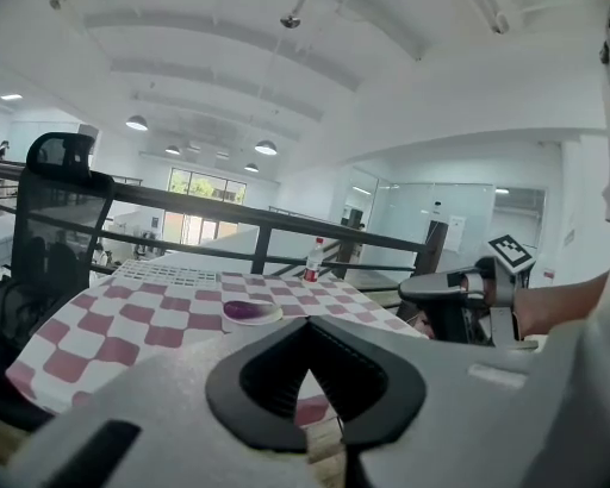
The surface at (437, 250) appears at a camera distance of 1.64 m.
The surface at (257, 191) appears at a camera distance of 5.90 m.
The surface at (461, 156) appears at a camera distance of 2.66 m.
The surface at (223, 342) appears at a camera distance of 0.08 m.
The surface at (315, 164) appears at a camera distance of 4.11 m.
